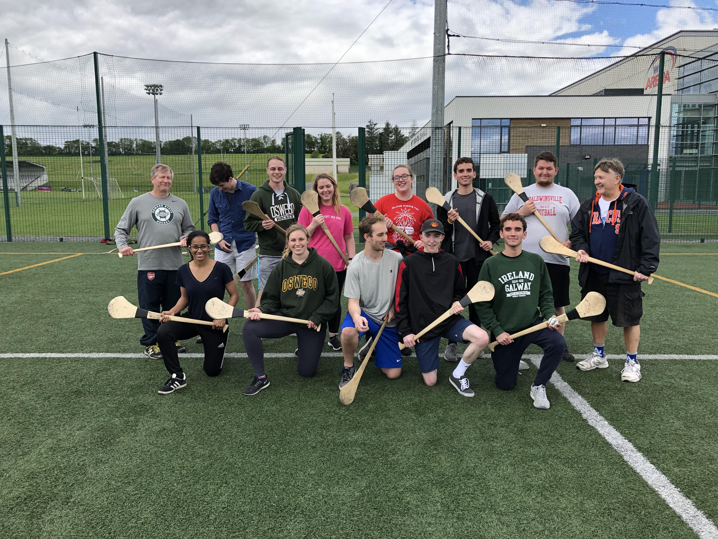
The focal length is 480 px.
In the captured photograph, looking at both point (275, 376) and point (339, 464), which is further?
point (275, 376)

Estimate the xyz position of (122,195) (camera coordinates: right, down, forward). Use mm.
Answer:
(-7589, -2377, 15391)

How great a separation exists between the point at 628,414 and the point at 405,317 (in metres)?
1.70

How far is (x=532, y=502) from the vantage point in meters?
2.39

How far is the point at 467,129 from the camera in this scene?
2533 cm

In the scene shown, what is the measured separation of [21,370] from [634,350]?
5.14 m

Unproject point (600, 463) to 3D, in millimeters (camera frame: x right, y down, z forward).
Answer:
(1374, 1101, 2727)

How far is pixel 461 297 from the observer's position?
12.7ft

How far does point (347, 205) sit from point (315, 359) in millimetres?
22726

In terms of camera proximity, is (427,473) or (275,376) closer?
(427,473)

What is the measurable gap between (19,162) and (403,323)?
19397 millimetres

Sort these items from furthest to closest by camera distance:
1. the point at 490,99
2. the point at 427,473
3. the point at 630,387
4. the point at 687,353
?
the point at 490,99
the point at 687,353
the point at 630,387
the point at 427,473

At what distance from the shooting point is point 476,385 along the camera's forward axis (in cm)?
383

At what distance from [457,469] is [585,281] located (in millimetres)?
2254

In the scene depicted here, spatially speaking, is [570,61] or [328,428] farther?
[570,61]

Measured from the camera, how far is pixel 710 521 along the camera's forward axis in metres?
2.24

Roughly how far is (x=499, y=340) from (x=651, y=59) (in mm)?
12537

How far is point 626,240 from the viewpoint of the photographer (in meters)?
3.78

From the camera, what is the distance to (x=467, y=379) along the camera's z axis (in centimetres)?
383

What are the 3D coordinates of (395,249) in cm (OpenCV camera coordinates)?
(34, -19, 451)

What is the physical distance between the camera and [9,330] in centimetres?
516

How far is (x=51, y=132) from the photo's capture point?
1173cm

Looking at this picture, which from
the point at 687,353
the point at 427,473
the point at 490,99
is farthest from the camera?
the point at 490,99
